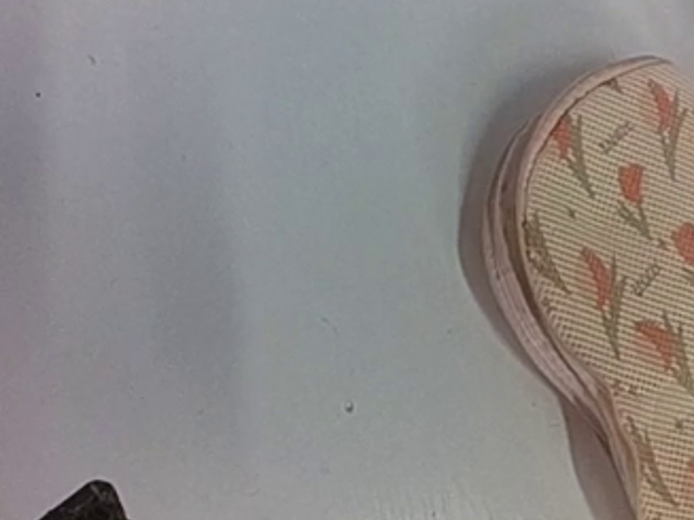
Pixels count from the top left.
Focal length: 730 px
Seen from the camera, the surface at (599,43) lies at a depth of 413 mm.
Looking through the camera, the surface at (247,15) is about 381 mm away.
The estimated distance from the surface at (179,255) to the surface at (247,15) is 138 mm.
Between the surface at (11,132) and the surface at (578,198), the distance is 289 mm.
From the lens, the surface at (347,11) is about 391 mm away.
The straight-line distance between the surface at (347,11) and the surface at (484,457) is 249 mm.
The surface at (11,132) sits 345 mm from the camera.
